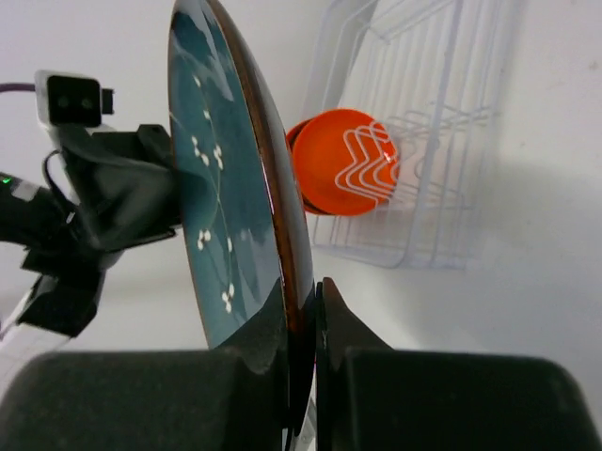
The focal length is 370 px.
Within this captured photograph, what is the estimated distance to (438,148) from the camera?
46.1 cm

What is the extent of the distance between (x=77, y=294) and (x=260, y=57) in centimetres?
57.0

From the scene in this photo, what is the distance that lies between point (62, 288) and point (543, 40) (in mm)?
533

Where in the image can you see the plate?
(221,169)

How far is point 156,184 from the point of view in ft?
0.835

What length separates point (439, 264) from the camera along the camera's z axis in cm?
42.3

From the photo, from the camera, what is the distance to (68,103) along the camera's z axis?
0.298 metres

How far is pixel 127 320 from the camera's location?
851 mm

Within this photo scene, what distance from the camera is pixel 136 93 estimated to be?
2.267ft

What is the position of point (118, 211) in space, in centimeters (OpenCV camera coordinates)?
(-13.4, -1.2, 26.3)

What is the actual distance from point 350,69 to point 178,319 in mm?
689

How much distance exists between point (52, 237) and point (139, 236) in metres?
0.113

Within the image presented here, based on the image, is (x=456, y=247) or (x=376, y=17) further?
(x=376, y=17)

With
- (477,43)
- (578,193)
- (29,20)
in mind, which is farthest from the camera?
(29,20)

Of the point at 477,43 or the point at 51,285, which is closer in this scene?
the point at 51,285

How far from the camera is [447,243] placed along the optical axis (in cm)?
42.1

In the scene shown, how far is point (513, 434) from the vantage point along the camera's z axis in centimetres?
3.0

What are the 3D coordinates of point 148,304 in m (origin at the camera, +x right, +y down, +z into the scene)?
(-0.367, 0.179, 0.857)
